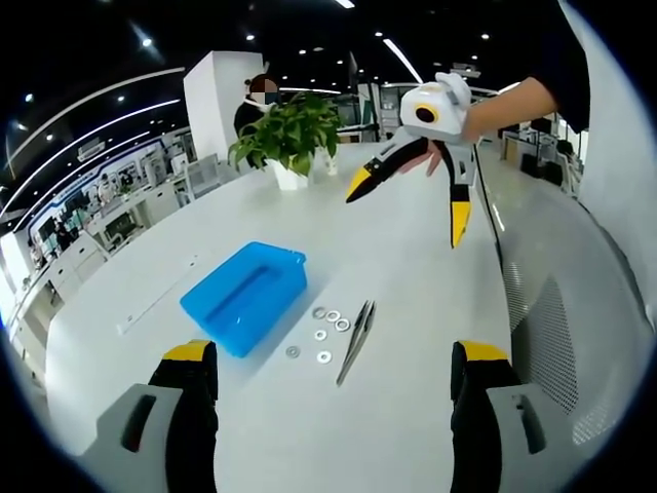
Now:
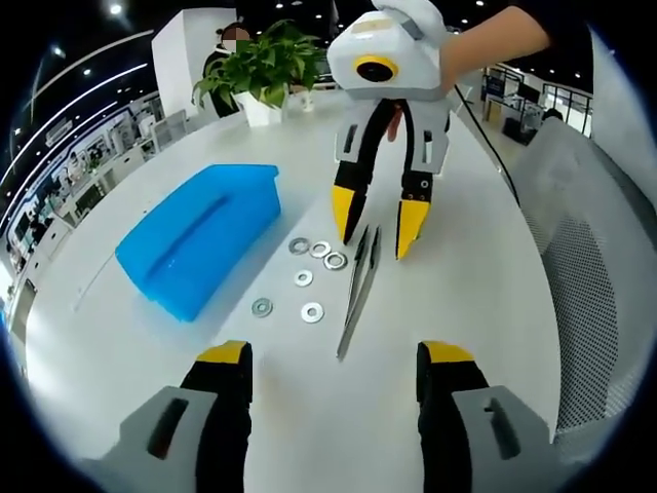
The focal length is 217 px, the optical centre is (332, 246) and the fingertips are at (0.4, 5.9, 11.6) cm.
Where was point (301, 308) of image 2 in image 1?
[317, 354]
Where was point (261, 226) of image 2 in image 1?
[292, 296]
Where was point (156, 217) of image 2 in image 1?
[213, 279]
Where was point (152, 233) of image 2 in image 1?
[210, 289]
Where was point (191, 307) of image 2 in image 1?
[243, 347]
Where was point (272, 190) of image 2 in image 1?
[301, 271]
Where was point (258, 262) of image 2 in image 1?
[290, 322]
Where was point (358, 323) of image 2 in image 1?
[352, 365]
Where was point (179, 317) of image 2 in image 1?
[233, 353]
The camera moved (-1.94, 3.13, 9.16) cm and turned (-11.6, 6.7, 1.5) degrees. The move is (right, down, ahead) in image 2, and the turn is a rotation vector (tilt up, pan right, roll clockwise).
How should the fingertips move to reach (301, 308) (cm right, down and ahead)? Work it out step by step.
In image 1: (317, 354)
Lens distortion: small
With the camera's turn undone = (317, 354) rotated by (11.6, -6.7, -1.5) degrees = (295, 305)
Shift in x = 295 - 301 = -6 px, too small to triangulate
Depth ≈ 15.0 cm
Right of the camera = (x - centre x) * depth / focal length = (301 - 332) * 15.0 / 217 = -2.1 cm
Down from the camera = (y - centre y) * depth / focal length = (308 - 246) * 15.0 / 217 = 4.3 cm
Offset = (right, down, depth) - fingertips = (-2.1, 4.3, 15.0) - (0.4, 5.9, 11.6) = (-2.5, -1.6, 3.4) cm
If I closed now, would that point be between the fingertips? no
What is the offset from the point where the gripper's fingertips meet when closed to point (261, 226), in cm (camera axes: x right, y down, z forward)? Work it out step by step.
In image 1: (292, 296)
Lens distortion: too large to triangulate
Depth ≈ 20.6 cm
Right of the camera ≈ -7.1 cm
Down from the camera ≈ -2.0 cm
Offset = (right, down, depth) - fingertips = (-7.1, -2.0, 20.6) - (0.4, 5.9, 11.6) = (-7.5, -7.9, 9.0) cm
If I closed now, would that point be between the fingertips? no
